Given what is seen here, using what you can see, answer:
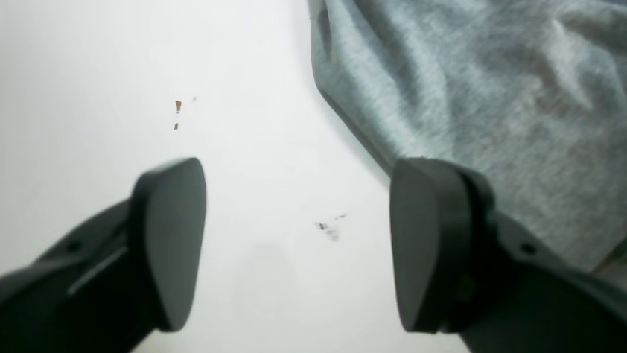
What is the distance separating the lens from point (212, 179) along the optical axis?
231mm

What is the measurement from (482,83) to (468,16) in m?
0.04

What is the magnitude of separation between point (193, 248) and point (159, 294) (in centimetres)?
2.3

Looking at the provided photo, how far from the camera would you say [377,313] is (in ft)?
0.62

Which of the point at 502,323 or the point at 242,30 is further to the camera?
the point at 242,30

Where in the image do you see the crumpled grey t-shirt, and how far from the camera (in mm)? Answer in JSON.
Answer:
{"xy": [516, 87], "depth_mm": 232}

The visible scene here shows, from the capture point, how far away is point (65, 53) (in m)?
0.29

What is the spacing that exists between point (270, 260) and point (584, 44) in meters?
0.21

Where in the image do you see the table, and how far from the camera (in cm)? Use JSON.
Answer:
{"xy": [10, 123], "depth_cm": 26.0}

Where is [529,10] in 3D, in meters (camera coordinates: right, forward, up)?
(0.122, 0.238, 0.093)

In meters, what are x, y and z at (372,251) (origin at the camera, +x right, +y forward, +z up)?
(0.030, 0.205, -0.039)

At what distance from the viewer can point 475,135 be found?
0.23 metres

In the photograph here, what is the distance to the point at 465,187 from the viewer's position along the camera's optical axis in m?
0.08

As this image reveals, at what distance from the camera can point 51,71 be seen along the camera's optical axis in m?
0.28

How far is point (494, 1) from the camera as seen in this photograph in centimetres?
24.8

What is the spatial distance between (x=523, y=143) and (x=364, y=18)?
12.6 centimetres

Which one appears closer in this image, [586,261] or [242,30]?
[586,261]

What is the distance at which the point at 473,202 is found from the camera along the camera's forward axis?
0.267 feet

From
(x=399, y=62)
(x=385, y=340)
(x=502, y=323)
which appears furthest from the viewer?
(x=399, y=62)
